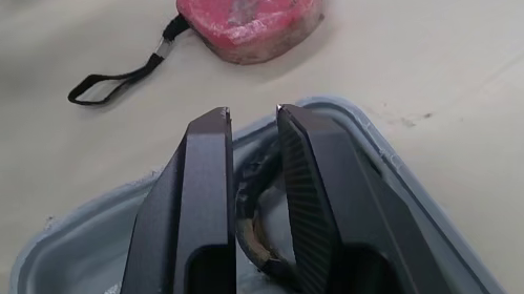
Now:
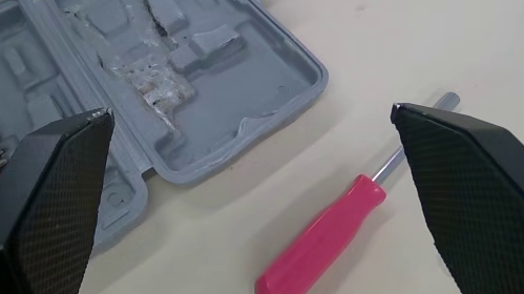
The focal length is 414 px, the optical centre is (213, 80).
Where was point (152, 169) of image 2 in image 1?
out of view
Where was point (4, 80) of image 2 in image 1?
out of view
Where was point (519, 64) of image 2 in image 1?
out of view
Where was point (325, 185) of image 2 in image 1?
out of view
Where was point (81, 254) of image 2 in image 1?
on the gripper
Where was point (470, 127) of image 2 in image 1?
on the gripper
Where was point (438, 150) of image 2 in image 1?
on the gripper
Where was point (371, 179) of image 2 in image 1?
out of view
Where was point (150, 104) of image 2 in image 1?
out of view
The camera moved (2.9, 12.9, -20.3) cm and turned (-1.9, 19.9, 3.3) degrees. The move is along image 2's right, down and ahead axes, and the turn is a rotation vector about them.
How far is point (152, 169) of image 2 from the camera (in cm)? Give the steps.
Match in image 1: out of view, so can't triangulate
Depth by eye ≈ 23.0 cm
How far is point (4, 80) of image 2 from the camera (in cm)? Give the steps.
Match in image 1: out of view, so can't triangulate
Depth by eye ≈ 27.4 cm
